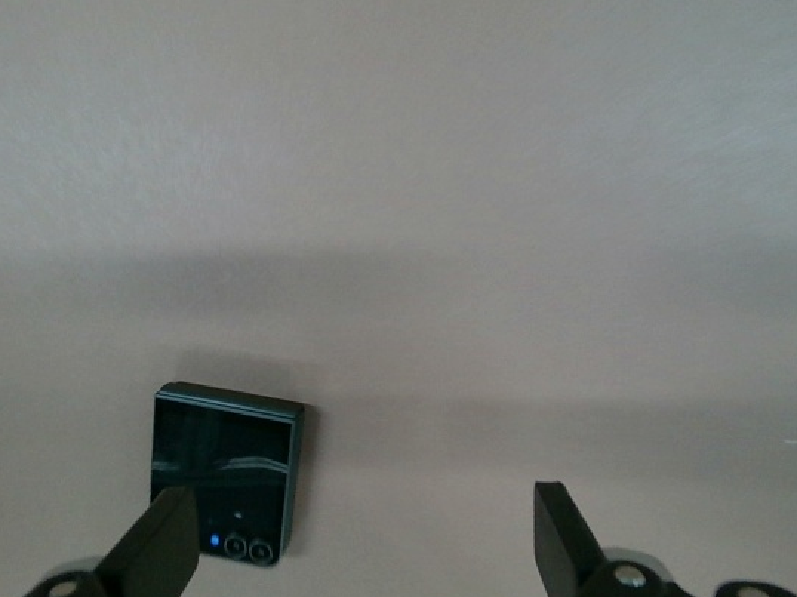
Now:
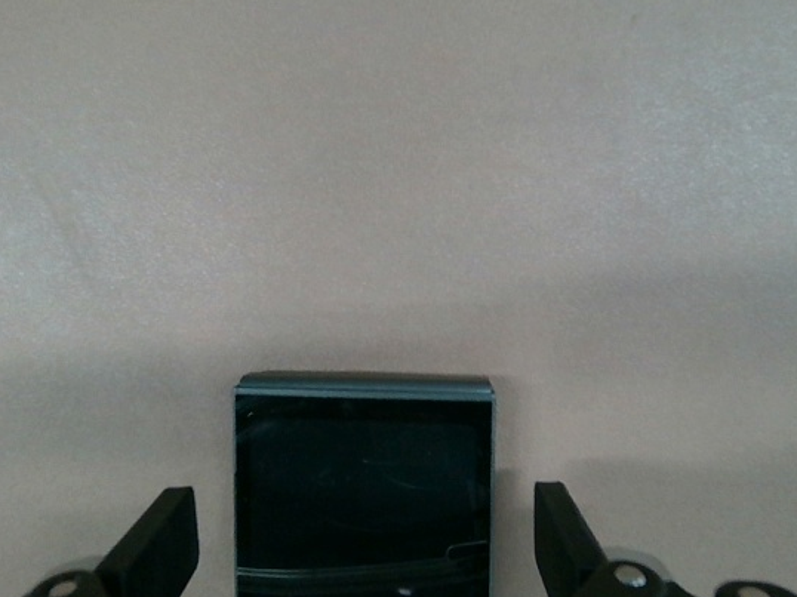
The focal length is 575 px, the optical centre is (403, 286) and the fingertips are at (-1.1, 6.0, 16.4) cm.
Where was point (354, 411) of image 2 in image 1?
[222, 416]
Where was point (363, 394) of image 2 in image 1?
[227, 409]
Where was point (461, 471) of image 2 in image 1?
[273, 455]
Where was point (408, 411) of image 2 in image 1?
[249, 420]
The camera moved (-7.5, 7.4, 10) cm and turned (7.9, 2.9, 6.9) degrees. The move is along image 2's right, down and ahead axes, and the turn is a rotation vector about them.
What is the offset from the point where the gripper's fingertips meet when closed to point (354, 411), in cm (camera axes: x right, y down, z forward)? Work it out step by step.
Match in image 1: (222, 416)
Lens distortion: small
Corrected for the turn = (222, 416) rotated by (-7.9, -2.9, -6.9) degrees = (204, 530)
Shift in x = 204 - 354 = -150 px
Pixels from centre = 204 - 403 = -199 px
Depth = (focal length × move right - pixels from centre × move ahead) / shift = (575 × (-7.5) - (-199) × 10) / (-150) = (-4312.5 - (-1990)) / (-150) = -2322.5 / (-150) = 15.5 cm
Right of the camera = (x - centre x) × depth / focal length = (354 - 403) × 15.5 / 575 = -1.3 cm
Down from the camera = (y - centre y) × depth / focal length = (411 - 286) × 15.5 / 575 = 3.4 cm
From the fingertips = (right, down, depth) - fingertips = (-1.3, 3.4, 15.5) - (-1.1, 6.0, 16.4) = (-0.2, -2.6, -0.9) cm
Between the fingers? no
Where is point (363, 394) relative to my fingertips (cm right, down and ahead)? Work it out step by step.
Match in image 1: (227, 409)
Lens distortion: small
Corrected for the turn = (227, 409) rotated by (-7.9, -2.9, -6.9) degrees = (208, 521)
Shift in x = 208 - 363 = -155 px
Pixels from centre = 208 - 403 = -195 px
Depth = (focal length × move right - pixels from centre × move ahead) / shift = (575 × (-7.5) - (-195) × 10) / (-155) = (-4312.5 - (-1950)) / (-155) = -2362.5 / (-155) = 15.2 cm
Right of the camera = (x - centre x) × depth / focal length = (363 - 403) × 15.2 / 575 = -1.1 cm
Down from the camera = (y - centre y) × depth / focal length = (394 - 286) × 15.2 / 575 = 2.9 cm
From the fingertips = (right, down, depth) - fingertips = (-1.1, 2.9, 15.2) - (-1.1, 6.0, 16.4) = (0.0, -3.1, -1.2) cm
Between the fingers? no
